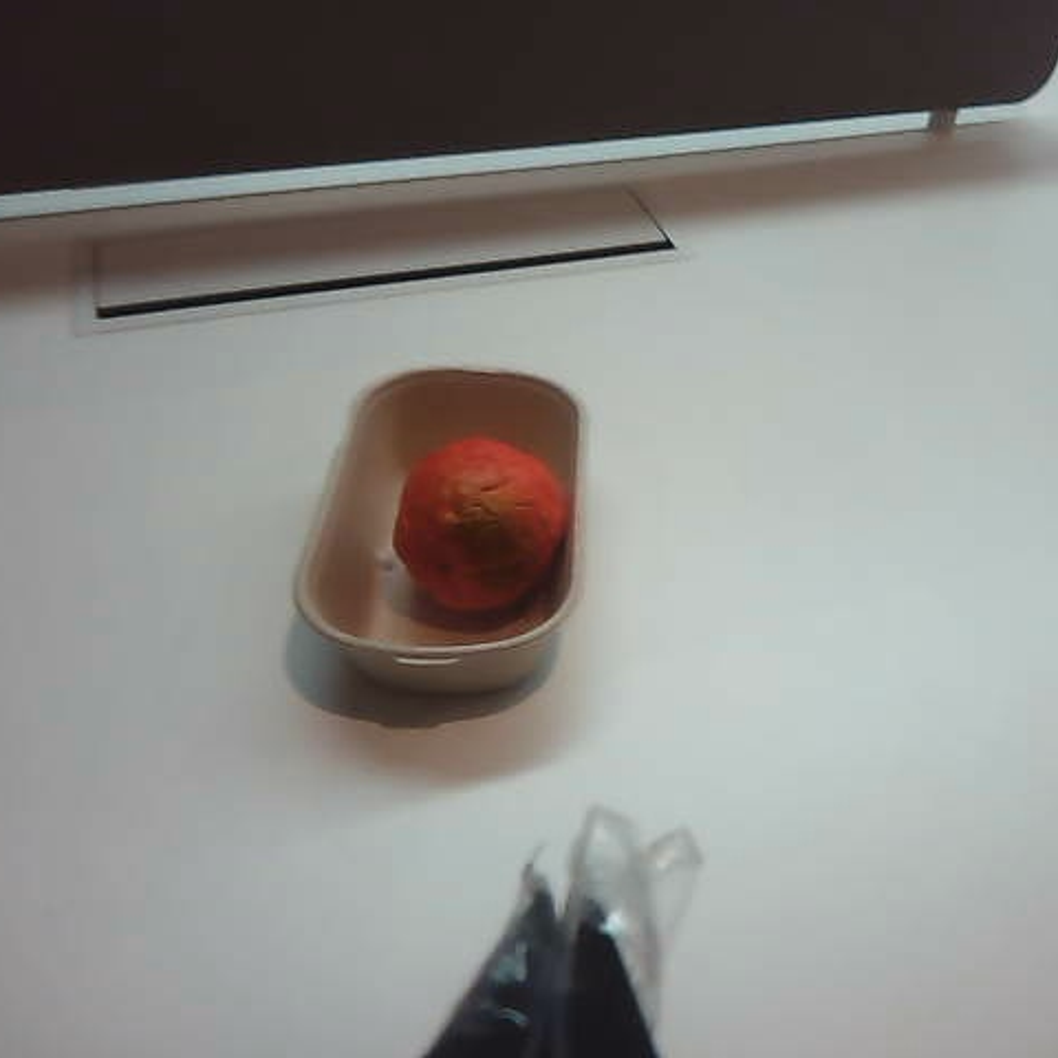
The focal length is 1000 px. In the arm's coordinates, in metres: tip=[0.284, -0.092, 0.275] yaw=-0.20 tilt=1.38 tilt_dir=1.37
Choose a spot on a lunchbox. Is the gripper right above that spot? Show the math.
Lunchbox: pixel (358, 596)
Spot straight below the gripper: below the image
Error right in the image ≈ -0.117 m
Error up in the image ≈ 0.271 m
Image right, in the arm's axes = (cos(yaw), sin(yaw)) = (cos(-0.20), sin(-0.20)) = (0.980, -0.199)
Image up, in the arm's axes = (-sin(yaw), cos(yaw)) = (0.199, 0.980)
Move = error right × image right + error up × image up = -0.117 × (0.980, -0.199) + 0.271 × (0.199, 0.980) = (-0.061, 0.289) m
Target = tip + move = (0.284, -0.092) + (-0.061, 0.289) = (0.223, 0.197) m
Length of the move = √((-0.061)² + 0.289²) = 0.295 m
Lined up (within 0.02 m)? 0.295 ≥ 0.02, so no
